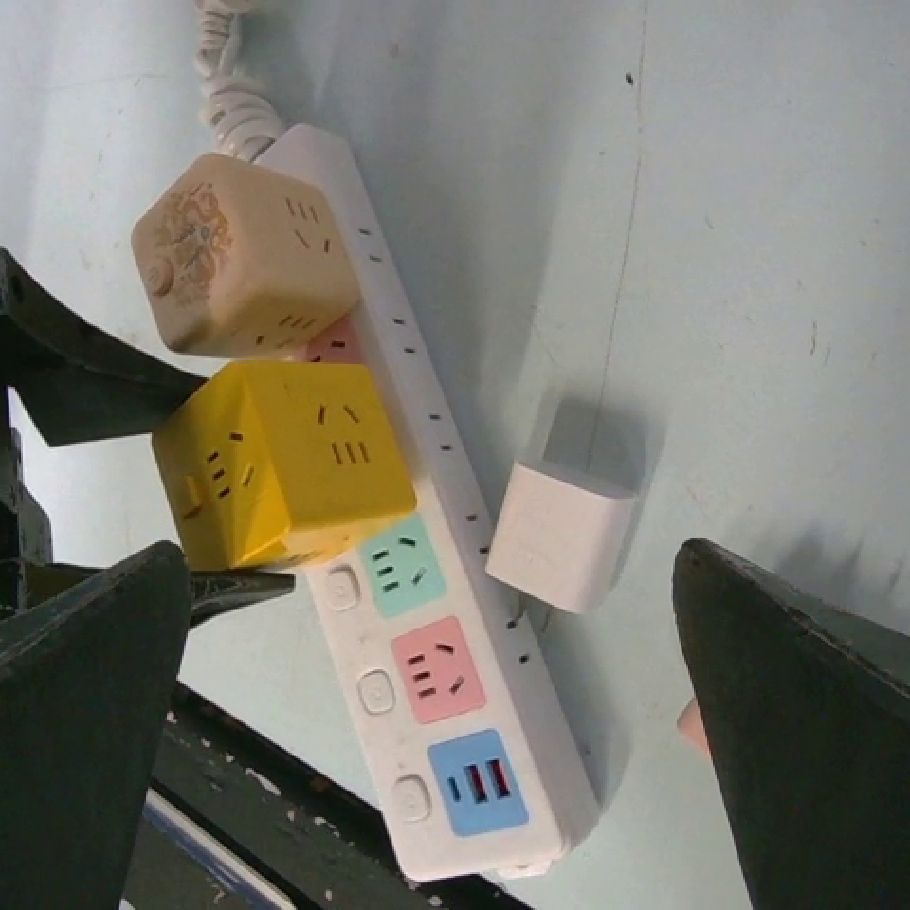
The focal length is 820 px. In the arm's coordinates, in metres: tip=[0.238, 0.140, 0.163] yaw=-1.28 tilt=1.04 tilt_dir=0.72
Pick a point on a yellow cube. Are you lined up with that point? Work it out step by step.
Yellow cube: at (275, 461)
Spot straight below the gripper: (703, 510)
Error right in the picture ≈ -0.099 m
Error up in the picture ≈ 0.018 m
Picture right, in the arm's axes = (cos(yaw), sin(yaw)) = (cos(-1.28), sin(-1.28)) = (0.287, -0.958)
Picture up, in the arm's axes = (-sin(yaw), cos(yaw)) = (0.958, 0.287)
Move = error right × picture right + error up × picture up = -0.099 × (0.287, -0.958) + 0.018 × (0.958, 0.287) = (-0.011, 0.100) m
Goal = tip + move = (0.238, 0.140) + (-0.011, 0.100) = (0.227, 0.240) m
Length of the move = √((-0.011)² + 0.100²) = 0.101 m
Lined up (within 0.02 m)? 0.101 ≥ 0.02, so no
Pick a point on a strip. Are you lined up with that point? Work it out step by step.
Strip: at (455, 647)
Spot straight below the gripper: (703, 510)
Error right in the picture ≈ -0.081 m
Error up in the picture ≈ -0.050 m
Picture right, in the arm's axes = (cos(yaw), sin(yaw)) = (cos(-1.28), sin(-1.28)) = (0.287, -0.958)
Picture up, in the arm's axes = (-sin(yaw), cos(yaw)) = (0.958, 0.287)
Move = error right × picture right + error up × picture up = -0.081 × (0.287, -0.958) + (-0.050) × (0.958, 0.287) = (-0.071, 0.063) m
Goal = tip + move = (0.238, 0.140) + (-0.071, 0.063) = (0.167, 0.203) m
Length of the move = √((-0.071)² + 0.063²) = 0.095 m
Lined up (within 0.02 m)? 0.095 ≥ 0.02, so no
